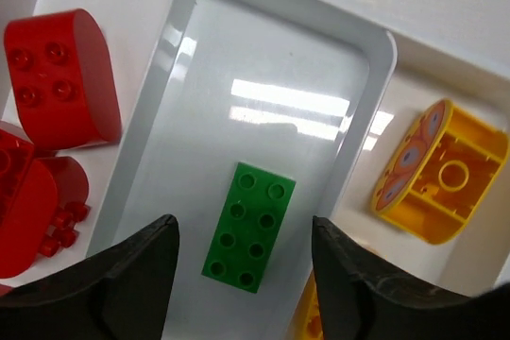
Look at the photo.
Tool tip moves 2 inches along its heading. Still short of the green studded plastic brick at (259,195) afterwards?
no
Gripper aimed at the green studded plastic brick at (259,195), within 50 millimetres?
yes
